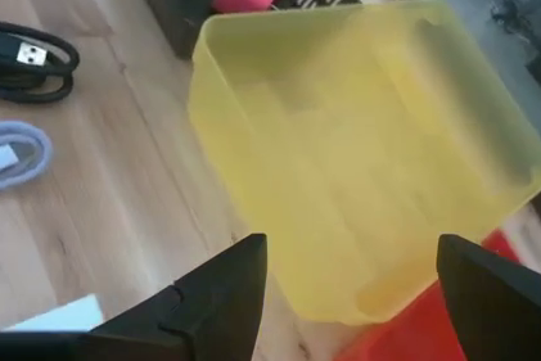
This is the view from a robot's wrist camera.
**Check: the yellow bin at (365, 150) lies to the left of the end effector? (yes/no)**
no

**Along the approach direction, how far is the yellow bin at (365, 150) past the fingertips?**
23.1 cm or so.

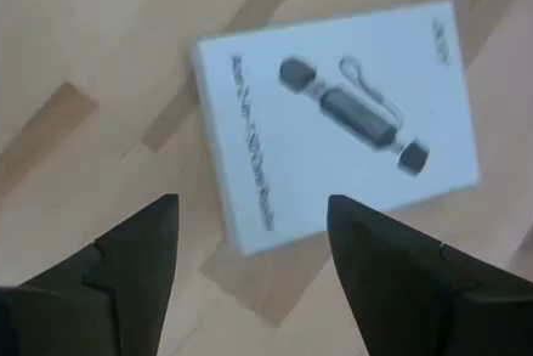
**Check: the white box at (338, 119) lies to the left of the end effector? (yes/no)**
no

**Along the approach direction, how far is the white box at (338, 119) past the fingertips?**
5.4 cm or so.

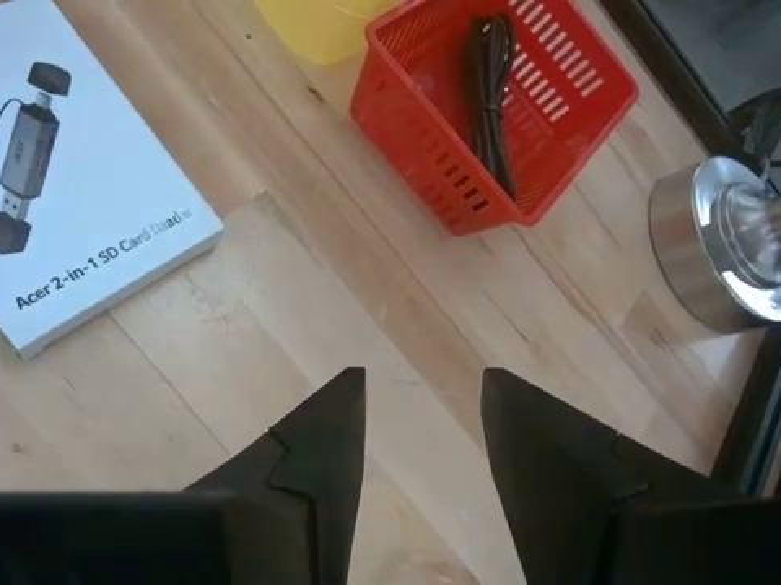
**Check: the white box at (25, 163) lies to the left of the end effector? (yes/no)**
yes

**Along the approach direction, how far is the white box at (25, 163) past the fingertips?**
9.2 cm or so.

